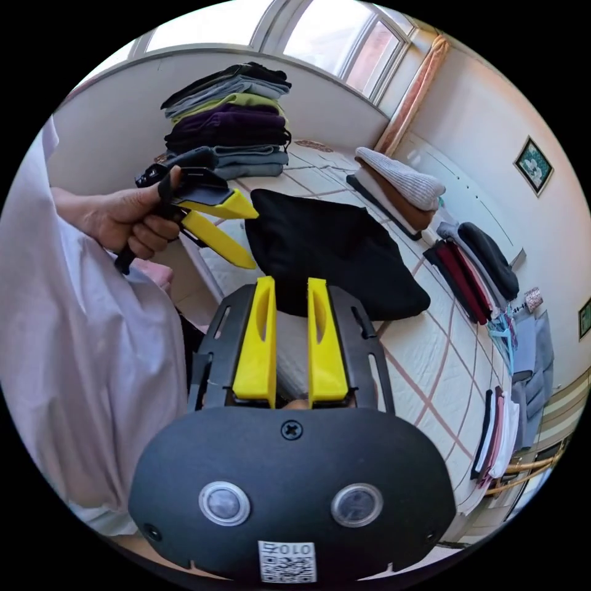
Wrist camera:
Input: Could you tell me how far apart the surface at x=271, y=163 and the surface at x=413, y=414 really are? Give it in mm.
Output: 707 mm
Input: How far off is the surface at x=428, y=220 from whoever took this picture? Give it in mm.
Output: 460 mm
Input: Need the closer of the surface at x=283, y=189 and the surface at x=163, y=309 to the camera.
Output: the surface at x=163, y=309
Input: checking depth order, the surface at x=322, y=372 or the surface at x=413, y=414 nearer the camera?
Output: the surface at x=322, y=372
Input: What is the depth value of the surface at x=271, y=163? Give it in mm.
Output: 413 mm
